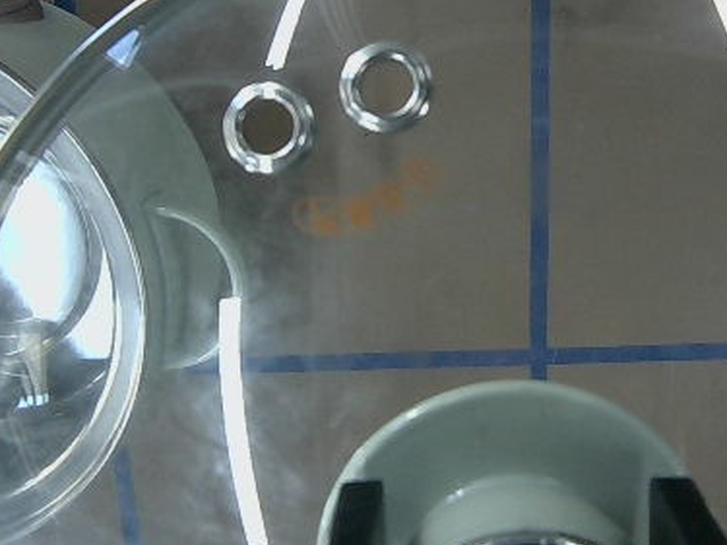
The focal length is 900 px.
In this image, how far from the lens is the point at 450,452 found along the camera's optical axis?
154 millimetres

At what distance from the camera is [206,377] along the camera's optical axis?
0.231 meters

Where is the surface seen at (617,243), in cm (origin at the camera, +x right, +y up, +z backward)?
(13.0, 1.4, -45.0)

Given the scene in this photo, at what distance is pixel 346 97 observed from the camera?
0.210m

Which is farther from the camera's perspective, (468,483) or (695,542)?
(468,483)

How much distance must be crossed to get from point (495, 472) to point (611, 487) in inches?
0.77

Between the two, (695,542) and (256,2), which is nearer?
(695,542)

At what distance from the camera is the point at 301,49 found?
192 millimetres

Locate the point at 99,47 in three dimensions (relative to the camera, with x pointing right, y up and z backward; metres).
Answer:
(-0.049, 0.042, -0.169)

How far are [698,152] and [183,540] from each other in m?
0.292

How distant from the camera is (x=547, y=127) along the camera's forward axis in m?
0.407

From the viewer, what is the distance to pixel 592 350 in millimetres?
476

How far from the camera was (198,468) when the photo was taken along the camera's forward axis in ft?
0.760

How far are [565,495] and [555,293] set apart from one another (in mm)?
329

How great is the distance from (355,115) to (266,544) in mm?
110

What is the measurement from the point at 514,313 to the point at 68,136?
0.326m

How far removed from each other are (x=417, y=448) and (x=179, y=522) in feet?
0.332

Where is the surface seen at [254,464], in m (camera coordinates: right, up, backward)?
(-0.027, -0.048, -0.235)

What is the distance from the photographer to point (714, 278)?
1.424 feet

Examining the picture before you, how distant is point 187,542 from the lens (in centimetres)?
23.3
